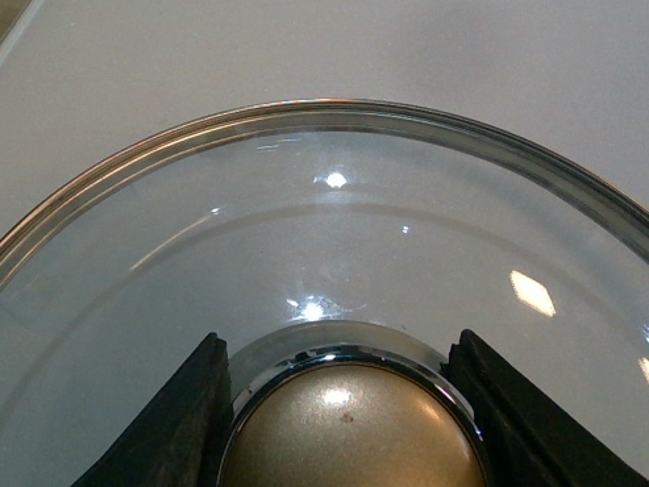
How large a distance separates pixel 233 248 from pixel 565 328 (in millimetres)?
116

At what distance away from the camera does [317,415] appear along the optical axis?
3.19 inches

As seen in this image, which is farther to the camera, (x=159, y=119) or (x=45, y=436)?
(x=159, y=119)

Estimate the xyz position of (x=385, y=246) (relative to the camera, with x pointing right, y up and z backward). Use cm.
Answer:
(2.1, -0.1, -19.1)

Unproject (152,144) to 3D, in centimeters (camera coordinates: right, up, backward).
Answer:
(-5.9, 3.4, -17.5)

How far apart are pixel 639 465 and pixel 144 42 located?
0.263m

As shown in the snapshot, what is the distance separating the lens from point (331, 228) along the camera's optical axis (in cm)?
19.1

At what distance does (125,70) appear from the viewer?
0.803 feet

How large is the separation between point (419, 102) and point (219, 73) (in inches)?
3.66

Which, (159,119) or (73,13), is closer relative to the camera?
(159,119)

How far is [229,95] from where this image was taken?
0.235 metres

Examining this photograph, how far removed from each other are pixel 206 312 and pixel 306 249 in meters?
0.042

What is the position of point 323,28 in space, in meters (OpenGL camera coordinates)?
(-0.001, 0.106, -0.257)

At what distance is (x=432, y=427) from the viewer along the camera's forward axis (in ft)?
0.267

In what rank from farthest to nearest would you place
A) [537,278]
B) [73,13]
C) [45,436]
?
[73,13] > [537,278] > [45,436]

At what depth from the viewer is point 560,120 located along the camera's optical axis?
0.743 ft

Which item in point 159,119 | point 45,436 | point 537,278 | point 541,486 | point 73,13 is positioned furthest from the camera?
point 73,13

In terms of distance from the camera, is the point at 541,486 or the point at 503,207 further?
the point at 503,207

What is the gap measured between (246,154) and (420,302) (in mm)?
83

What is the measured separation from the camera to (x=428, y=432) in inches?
3.18

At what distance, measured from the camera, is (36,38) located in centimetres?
25.6

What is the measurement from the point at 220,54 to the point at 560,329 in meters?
0.188

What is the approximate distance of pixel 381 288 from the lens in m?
0.186
